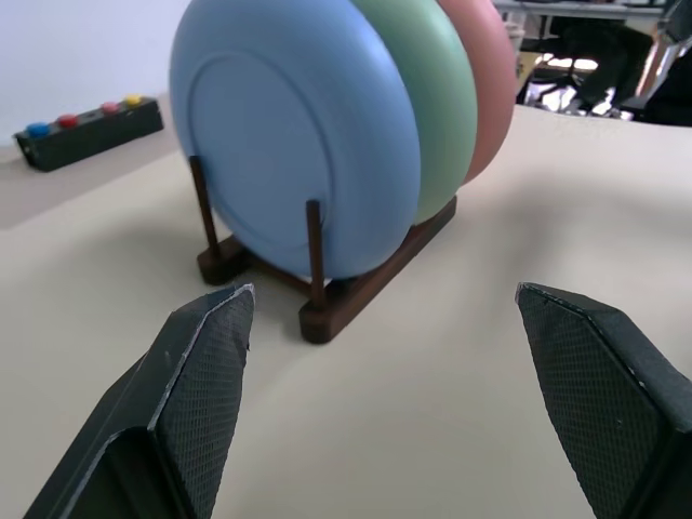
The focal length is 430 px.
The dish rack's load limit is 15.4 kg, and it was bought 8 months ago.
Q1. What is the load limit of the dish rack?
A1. 15.4 kg

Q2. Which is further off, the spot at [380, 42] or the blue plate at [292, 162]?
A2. The blue plate at [292, 162].

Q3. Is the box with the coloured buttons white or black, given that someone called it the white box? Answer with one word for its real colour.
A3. Black

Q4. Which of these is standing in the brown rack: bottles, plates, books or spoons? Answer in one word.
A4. Plates

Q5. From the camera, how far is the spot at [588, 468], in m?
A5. 0.072 m.

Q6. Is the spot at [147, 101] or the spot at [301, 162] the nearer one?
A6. The spot at [301, 162].

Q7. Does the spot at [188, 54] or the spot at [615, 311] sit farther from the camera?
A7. The spot at [188, 54].

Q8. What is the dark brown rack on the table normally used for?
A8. It is used to hold dishes upright.

